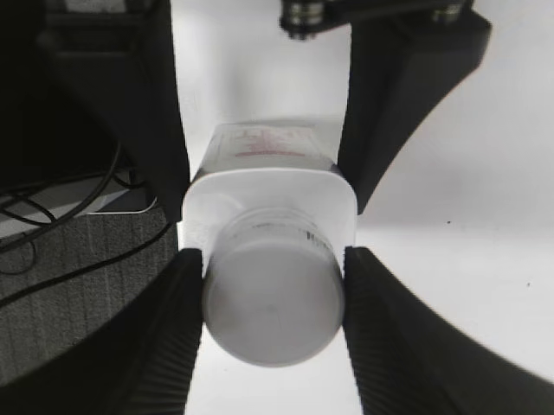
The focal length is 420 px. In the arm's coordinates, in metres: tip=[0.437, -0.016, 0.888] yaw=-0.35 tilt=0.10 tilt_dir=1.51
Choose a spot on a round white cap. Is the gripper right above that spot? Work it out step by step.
Round white cap: pixel (273, 306)
Going straight down, the gripper lands at: (274, 280)
Offset right in the picture ~ 0.000 m
Offset up in the picture ~ -0.003 m
Picture right, in the arm's axes = (cos(yaw), sin(yaw)) = (cos(-0.35), sin(-0.35)) = (0.939, -0.343)
Picture up, in the arm's axes = (-sin(yaw), cos(yaw)) = (0.343, 0.939)
Move = offset right * picture right + offset up * picture up = 0.000 * (0.939, -0.343) + (-0.003) * (0.343, 0.939) = (-0.001, -0.003) m
Target = tip + move = (0.437, -0.016) + (-0.001, -0.003) = (0.436, -0.019) m
Length of the move = sqrt((-0.001)**2 + (-0.003)**2) = 0.003 m
Lined up (within 0.02 m)? 0.003 < 0.02, so yes
